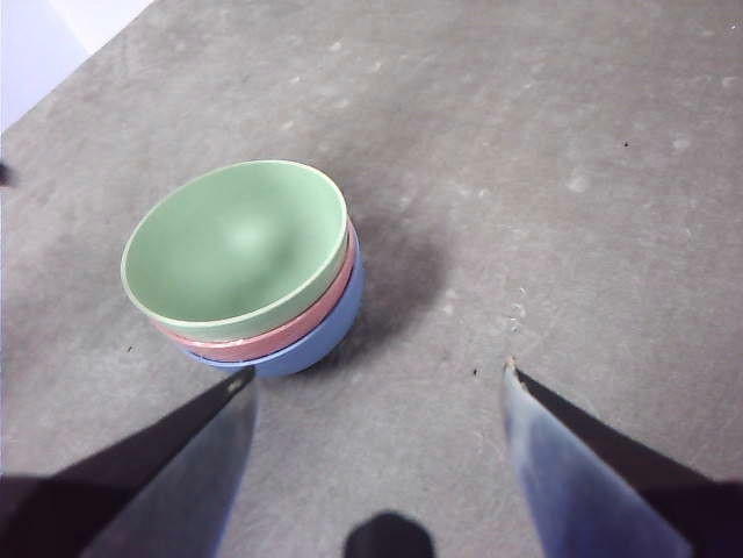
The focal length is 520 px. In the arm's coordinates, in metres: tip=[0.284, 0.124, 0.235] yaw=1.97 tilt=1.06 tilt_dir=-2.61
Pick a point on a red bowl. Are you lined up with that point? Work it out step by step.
Red bowl: at (305, 324)
Spot straight below the gripper: below the picture
Gap right in the picture ≈ -0.079 m
Gap up in the picture ≈ 0.120 m
Picture right, in the arm's axes = (cos(yaw), sin(yaw)) = (cos(1.97), sin(1.97)) = (-0.389, 0.921)
Picture up, in the arm's axes = (-sin(yaw), cos(yaw)) = (-0.921, -0.389)
Move = gap right × picture right + gap up × picture up = -0.079 × (-0.389, 0.921) + 0.120 × (-0.921, -0.389) = (-0.080, -0.119) m
Goal = tip + move = (0.284, 0.124) + (-0.080, -0.119) = (0.204, 0.005) m
Length of the move = √((-0.080)² + (-0.119)²) = 0.143 m
Lined up (within 0.02 m)? 0.143 ≥ 0.02, so no
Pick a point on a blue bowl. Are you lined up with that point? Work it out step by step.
Blue bowl: at (337, 333)
Spot straight below the gripper: below the picture
Gap right in the picture ≈ -0.069 m
Gap up in the picture ≈ 0.134 m
Picture right, in the arm's axes = (cos(yaw), sin(yaw)) = (cos(1.97), sin(1.97)) = (-0.389, 0.921)
Picture up, in the arm's axes = (-sin(yaw), cos(yaw)) = (-0.921, -0.389)
Move = gap right × picture right + gap up × picture up = -0.069 × (-0.389, 0.921) + 0.134 × (-0.921, -0.389) = (-0.097, -0.116) m
Goal = tip + move = (0.284, 0.124) + (-0.097, -0.116) = (0.187, 0.008) m
Length of the move = √((-0.097)² + (-0.116)²) = 0.151 m
Lined up (within 0.02 m)? 0.151 ≥ 0.02, so no
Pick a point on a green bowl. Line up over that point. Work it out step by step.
Green bowl: at (237, 242)
Spot straight below the gripper: below the picture
Gap right in the picture ≈ -0.157 m
Gap up in the picture ≈ 0.227 m
Picture right, in the arm's axes = (cos(yaw), sin(yaw)) = (cos(1.97), sin(1.97)) = (-0.389, 0.921)
Picture up, in the arm's axes = (-sin(yaw), cos(yaw)) = (-0.921, -0.389)
Move = gap right × picture right + gap up × picture up = -0.157 × (-0.389, 0.921) + 0.227 × (-0.921, -0.389) = (-0.148, -0.233) m
Goal = tip + move = (0.284, 0.124) + (-0.148, -0.233) = (0.136, -0.109) m
Length of the move = √((-0.148)² + (-0.233)²) = 0.276 m
Already lined up (within 0.02 m)? 0.276 ≥ 0.02, so no
